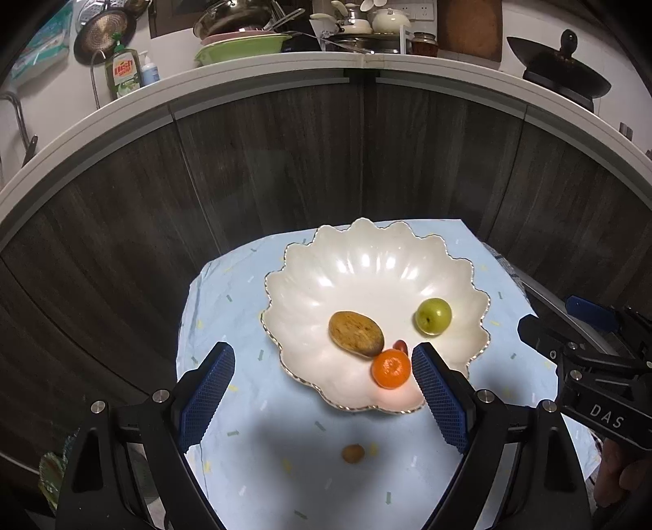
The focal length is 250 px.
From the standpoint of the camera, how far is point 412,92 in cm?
40.3

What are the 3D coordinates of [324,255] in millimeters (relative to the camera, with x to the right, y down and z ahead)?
(3, -31, 371)

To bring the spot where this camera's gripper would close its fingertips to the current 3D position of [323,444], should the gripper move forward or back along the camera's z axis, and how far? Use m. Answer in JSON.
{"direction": "forward", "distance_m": 0.099}

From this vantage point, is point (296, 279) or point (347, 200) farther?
point (347, 200)

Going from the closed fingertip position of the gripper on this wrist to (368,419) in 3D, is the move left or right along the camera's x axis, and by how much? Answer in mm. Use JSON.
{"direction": "right", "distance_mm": 52}

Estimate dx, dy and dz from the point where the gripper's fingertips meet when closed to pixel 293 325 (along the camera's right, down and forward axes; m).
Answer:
(-0.036, 0.028, 0.181)

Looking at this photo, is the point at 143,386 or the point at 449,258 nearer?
the point at 449,258

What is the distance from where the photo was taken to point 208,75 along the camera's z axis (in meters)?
0.26

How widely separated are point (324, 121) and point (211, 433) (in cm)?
60.4

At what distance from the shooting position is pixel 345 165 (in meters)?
0.61

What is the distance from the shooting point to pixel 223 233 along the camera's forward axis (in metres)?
0.47

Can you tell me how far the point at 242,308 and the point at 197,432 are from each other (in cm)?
30.2

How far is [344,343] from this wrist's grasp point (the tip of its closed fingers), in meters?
0.16

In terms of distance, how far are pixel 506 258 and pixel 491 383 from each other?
1.080ft

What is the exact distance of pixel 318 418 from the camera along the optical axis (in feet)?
0.82

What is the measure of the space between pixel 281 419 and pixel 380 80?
667 mm

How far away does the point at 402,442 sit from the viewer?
224mm

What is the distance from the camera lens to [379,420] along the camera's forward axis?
245mm

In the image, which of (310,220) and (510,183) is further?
(310,220)

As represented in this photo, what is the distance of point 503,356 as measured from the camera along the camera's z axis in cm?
27.2

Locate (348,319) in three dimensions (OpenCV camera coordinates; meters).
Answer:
(0.031, 0.052, 0.291)

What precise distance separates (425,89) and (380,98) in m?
0.12

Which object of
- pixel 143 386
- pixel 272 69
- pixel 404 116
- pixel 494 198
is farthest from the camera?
pixel 143 386

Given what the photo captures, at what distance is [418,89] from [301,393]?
1.927 feet

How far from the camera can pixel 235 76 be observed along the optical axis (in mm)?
288

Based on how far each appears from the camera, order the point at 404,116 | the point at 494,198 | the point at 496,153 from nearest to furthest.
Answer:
1. the point at 496,153
2. the point at 494,198
3. the point at 404,116

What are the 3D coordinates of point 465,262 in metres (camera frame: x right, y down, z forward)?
(0.200, -0.019, 0.309)
